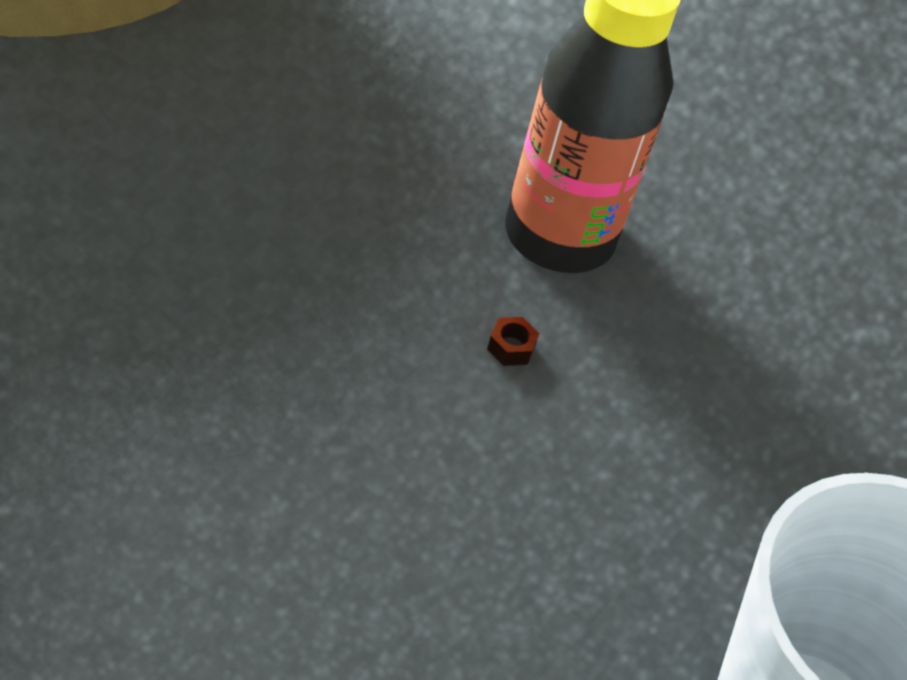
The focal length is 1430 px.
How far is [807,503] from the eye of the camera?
0.40 metres

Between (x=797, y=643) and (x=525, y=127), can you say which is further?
(x=525, y=127)

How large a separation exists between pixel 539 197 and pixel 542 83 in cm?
4.4

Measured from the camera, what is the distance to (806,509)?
1.325ft

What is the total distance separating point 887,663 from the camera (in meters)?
0.44

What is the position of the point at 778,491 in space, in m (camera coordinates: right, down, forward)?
(0.114, 0.053, 0.505)

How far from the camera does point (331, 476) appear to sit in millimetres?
479

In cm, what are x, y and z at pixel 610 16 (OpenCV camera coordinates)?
(5.2, -10.7, 47.4)

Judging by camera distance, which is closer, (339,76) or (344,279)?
(344,279)

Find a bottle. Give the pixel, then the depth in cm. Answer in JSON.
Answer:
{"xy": [592, 134], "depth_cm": 50.1}

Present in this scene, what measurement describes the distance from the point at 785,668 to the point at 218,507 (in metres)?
0.19

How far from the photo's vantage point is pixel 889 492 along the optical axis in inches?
16.10

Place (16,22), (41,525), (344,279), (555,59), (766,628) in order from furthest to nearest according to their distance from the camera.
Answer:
(16,22) → (344,279) → (555,59) → (41,525) → (766,628)

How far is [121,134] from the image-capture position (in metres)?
0.56

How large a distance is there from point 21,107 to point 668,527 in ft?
0.98

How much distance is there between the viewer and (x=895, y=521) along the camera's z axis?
1.365 feet

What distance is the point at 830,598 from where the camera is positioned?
441 mm

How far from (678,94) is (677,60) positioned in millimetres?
23
